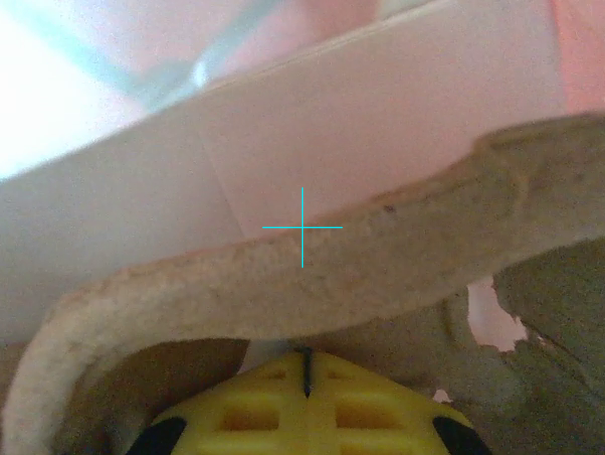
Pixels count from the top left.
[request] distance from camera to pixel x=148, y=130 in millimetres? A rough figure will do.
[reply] Roughly 77 mm.
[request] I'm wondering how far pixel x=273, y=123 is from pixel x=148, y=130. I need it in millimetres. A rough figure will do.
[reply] Somewhere around 24 mm.
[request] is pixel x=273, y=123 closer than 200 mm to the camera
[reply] Yes.
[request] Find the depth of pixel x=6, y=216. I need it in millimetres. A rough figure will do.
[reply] Depth: 80 mm.
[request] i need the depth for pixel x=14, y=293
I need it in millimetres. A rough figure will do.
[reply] I'd say 86 mm.
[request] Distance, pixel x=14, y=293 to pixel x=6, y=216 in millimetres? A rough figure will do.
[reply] About 19 mm apart.
